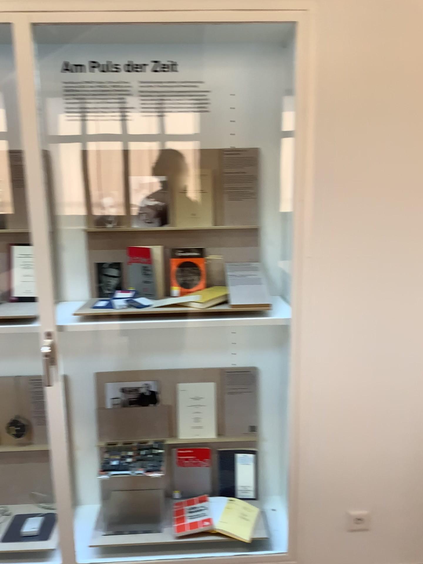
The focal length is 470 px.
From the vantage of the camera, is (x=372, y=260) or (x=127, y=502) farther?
(x=127, y=502)

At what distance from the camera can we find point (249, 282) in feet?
6.30

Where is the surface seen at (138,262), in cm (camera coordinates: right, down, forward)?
(-29, -5, 189)

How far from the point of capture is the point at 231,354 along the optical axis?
208 cm

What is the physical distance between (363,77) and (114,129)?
954 millimetres

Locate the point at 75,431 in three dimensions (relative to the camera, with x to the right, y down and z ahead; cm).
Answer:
(-61, 70, 209)

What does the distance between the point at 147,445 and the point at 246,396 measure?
49cm

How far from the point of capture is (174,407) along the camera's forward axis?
209 centimetres

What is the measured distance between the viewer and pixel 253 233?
1975 mm

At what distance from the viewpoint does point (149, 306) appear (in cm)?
173

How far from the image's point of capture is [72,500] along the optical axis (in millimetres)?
2055

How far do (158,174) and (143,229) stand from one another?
233 millimetres

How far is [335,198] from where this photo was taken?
160 cm

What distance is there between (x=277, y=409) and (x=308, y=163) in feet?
3.71

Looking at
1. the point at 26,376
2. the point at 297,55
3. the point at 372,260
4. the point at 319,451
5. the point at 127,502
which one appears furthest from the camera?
the point at 127,502

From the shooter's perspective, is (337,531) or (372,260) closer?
(372,260)

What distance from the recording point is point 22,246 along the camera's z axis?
1.84 meters

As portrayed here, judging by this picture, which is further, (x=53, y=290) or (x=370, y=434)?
(x=53, y=290)

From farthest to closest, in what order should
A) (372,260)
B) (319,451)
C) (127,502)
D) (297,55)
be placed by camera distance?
(127,502) → (319,451) → (372,260) → (297,55)

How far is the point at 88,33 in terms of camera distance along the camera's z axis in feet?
5.54

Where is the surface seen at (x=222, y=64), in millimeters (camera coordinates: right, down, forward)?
(47, -836, 1845)

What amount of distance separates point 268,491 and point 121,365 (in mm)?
872

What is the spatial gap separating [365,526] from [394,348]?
0.74 metres
